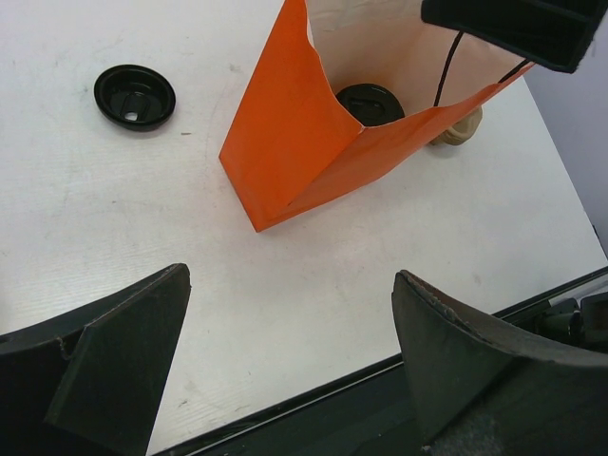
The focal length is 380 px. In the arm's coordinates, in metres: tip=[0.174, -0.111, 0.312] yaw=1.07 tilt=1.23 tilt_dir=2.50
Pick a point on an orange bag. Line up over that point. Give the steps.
Orange bag: pixel (296, 152)
Spot straight below the gripper: (202, 326)
Offset right in the image ≈ 0.044 m
Offset up in the image ≈ 0.131 m
Image right, in the arm's axes = (cos(yaw), sin(yaw)) = (cos(1.07), sin(1.07)) = (0.480, 0.877)
Image up, in the arm's axes = (-sin(yaw), cos(yaw)) = (-0.877, 0.480)
Move = offset right × image right + offset up × image up = 0.044 × (0.480, 0.877) + 0.131 × (-0.877, 0.480) = (-0.094, 0.101) m
Target = tip + move = (0.174, -0.111) + (-0.094, 0.101) = (0.080, -0.010) m
Distance to move = √((-0.094)² + 0.101²) = 0.138 m
Already lined up (within 0.02 m)? 0.138 ≥ 0.02, so no
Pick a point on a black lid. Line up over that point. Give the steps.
Black lid: pixel (134, 95)
Spot straight below the gripper: (202, 326)
Offset right in the image ≈ -0.109 m
Offset up in the image ≈ 0.271 m
Image right, in the arm's axes = (cos(yaw), sin(yaw)) = (cos(1.07), sin(1.07)) = (0.480, 0.877)
Image up, in the arm's axes = (-sin(yaw), cos(yaw)) = (-0.877, 0.480)
Move = offset right × image right + offset up × image up = -0.109 × (0.480, 0.877) + 0.271 × (-0.877, 0.480) = (-0.290, 0.034) m
Target = tip + move = (0.174, -0.111) + (-0.290, 0.034) = (-0.116, -0.077) m
Distance to move = √((-0.290)² + 0.034²) = 0.292 m
Already lined up (within 0.02 m)? 0.292 ≥ 0.02, so no
